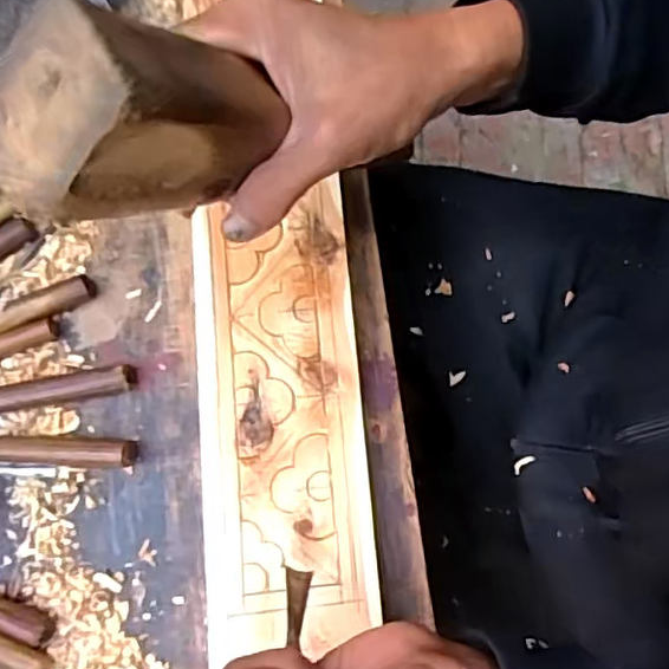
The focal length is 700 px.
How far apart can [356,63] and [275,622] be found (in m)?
0.302

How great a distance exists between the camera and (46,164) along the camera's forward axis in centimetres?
23.8

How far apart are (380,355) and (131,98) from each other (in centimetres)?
27.9

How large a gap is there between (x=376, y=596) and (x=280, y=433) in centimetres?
11.2

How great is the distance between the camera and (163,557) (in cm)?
45.8

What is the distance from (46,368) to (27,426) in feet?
0.129

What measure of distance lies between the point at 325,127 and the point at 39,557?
336 mm

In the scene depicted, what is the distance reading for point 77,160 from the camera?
232 mm

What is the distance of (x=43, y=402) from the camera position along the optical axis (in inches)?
19.20

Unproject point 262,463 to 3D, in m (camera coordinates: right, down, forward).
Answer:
(-0.039, 0.078, 0.432)

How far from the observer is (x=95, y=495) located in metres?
0.473

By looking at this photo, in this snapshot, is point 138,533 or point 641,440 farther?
point 138,533

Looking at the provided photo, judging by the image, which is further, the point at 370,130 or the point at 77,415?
the point at 77,415

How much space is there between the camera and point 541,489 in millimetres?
462

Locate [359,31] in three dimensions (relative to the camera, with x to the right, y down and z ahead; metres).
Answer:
(0.013, -0.128, 0.302)

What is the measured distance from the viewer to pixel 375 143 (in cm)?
30.6

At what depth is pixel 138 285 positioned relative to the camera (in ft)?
1.657

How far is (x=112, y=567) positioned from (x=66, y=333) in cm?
15.9

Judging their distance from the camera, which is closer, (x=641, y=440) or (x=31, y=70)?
(x=31, y=70)

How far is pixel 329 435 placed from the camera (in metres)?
0.433

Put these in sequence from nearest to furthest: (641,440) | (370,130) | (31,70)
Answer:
(31,70) < (370,130) < (641,440)

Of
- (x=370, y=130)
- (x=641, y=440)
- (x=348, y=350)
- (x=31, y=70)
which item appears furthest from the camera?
(x=348, y=350)

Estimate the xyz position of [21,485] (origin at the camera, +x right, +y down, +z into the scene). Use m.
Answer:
(-0.193, 0.097, 0.483)
